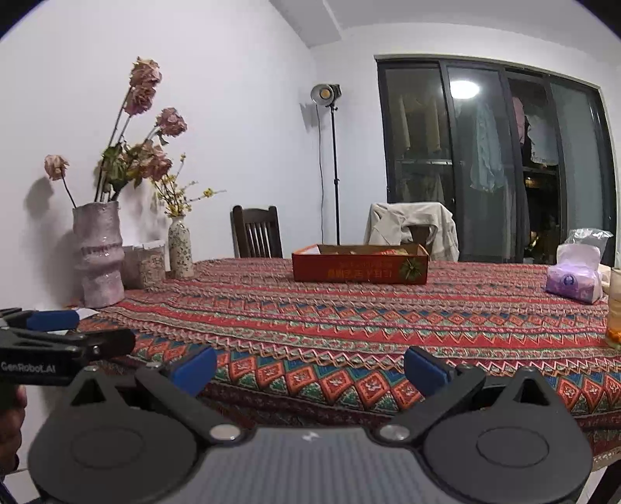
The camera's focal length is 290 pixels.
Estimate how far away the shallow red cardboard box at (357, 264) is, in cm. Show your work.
True size: about 32.3 cm
Endpoints: (292, 264), (428, 264)
Size in pixels = 428 - 292 = 136 px
Depth = focal length * true size / size in pixels = 290 * 32.3 / 136 = 68.9 cm
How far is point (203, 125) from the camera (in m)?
1.00
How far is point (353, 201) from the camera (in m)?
2.16
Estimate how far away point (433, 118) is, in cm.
199.5
